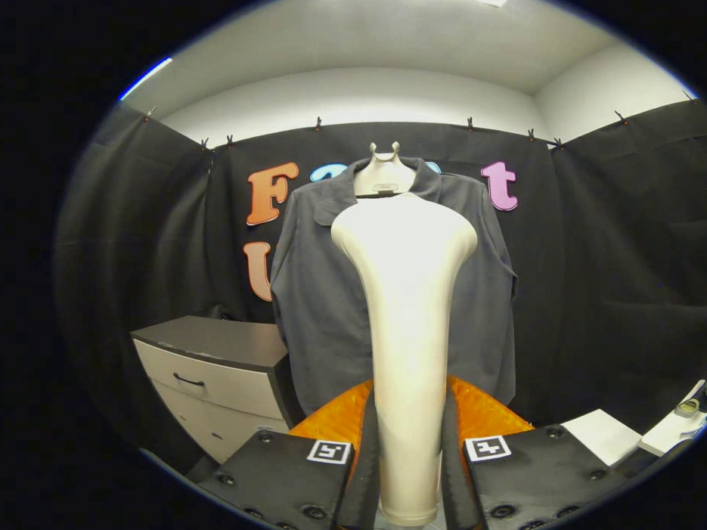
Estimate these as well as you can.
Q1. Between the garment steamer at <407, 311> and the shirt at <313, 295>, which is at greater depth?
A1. The shirt

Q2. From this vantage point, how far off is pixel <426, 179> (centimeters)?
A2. Approx. 42.1cm

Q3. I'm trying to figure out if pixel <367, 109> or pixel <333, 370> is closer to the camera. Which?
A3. Pixel <333, 370>

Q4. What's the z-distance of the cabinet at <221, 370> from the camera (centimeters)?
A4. Approx. 43.7cm

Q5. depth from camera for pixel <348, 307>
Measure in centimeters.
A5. Approx. 41.5cm

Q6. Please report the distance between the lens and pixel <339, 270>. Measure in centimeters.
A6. Approx. 42.6cm

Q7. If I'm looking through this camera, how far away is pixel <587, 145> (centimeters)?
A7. Approx. 57.6cm

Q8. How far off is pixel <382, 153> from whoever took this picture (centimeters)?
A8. Approx. 104.8cm

